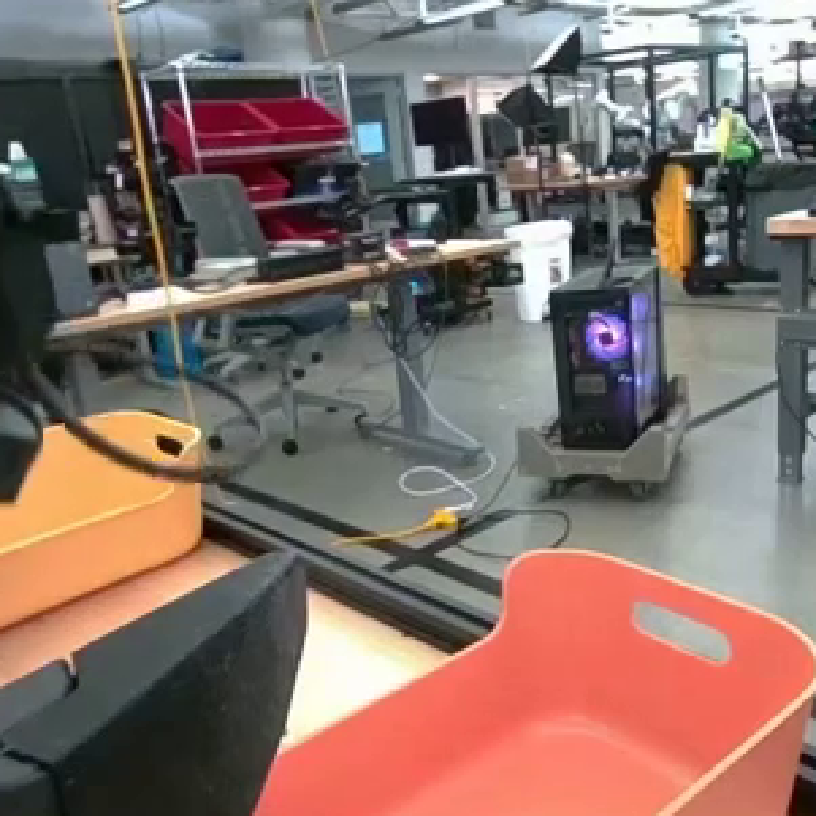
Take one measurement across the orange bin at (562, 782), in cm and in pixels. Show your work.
Actual size ≈ 16.4 cm
Edge pixels: (318, 733), (803, 733)
Size in the image = 803 - 318 = 485 px
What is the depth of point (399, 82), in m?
4.769
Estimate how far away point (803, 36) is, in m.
4.795
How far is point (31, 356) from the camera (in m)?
0.332
